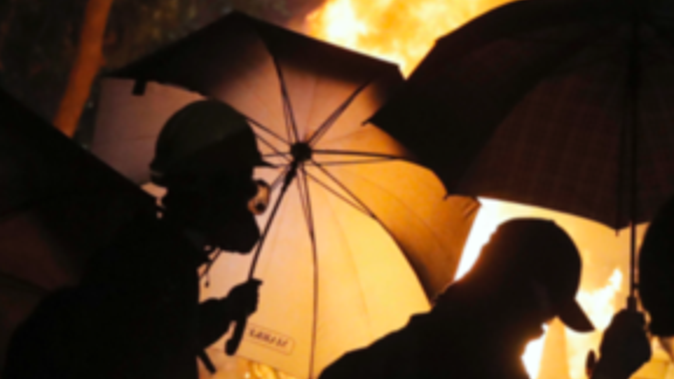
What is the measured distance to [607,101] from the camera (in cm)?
425

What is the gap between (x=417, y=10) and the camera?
48.3ft

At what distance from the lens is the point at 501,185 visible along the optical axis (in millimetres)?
4314

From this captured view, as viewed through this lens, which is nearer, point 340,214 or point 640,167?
point 640,167

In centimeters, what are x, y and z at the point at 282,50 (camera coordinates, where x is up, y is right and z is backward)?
(59, -23, -531)

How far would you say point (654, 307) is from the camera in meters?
2.11

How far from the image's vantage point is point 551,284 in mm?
3218

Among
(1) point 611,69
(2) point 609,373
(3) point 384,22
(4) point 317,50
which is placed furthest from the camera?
(3) point 384,22

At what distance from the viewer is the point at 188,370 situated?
346 centimetres

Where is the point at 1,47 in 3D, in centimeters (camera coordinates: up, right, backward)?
(199, -473, -1772)

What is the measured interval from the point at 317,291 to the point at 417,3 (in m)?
9.55

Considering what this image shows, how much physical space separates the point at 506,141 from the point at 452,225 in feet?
3.81

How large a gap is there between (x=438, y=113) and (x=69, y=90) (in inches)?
433

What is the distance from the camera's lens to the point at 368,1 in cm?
1481

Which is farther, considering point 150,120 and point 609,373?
point 150,120

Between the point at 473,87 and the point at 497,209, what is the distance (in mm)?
9997

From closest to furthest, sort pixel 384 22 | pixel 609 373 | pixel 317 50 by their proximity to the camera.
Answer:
pixel 609 373 → pixel 317 50 → pixel 384 22

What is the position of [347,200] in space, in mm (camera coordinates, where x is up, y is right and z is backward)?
(-48, 47, -5529)

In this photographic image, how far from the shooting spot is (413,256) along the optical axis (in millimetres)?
5440

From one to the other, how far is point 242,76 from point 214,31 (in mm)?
228

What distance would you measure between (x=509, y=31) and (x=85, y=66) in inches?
453

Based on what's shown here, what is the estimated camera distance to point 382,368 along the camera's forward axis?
126 inches

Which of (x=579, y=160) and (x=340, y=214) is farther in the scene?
(x=340, y=214)
